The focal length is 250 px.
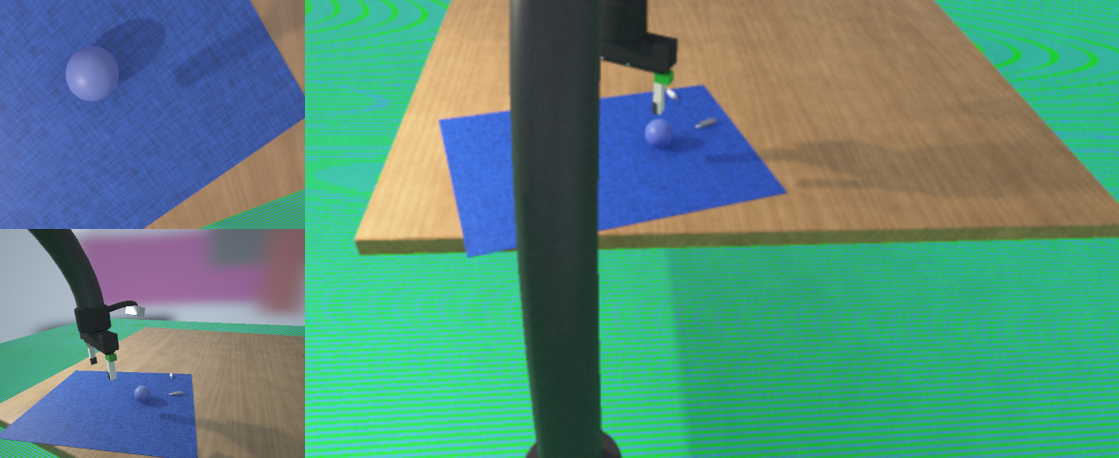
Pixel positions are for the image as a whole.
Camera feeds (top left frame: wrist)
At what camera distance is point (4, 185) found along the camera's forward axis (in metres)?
0.21

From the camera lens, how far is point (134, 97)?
238 millimetres

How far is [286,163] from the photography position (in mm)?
300

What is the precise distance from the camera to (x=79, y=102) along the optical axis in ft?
0.73

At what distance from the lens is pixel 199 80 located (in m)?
0.25

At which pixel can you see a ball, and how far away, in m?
(92, 73), 0.181 m
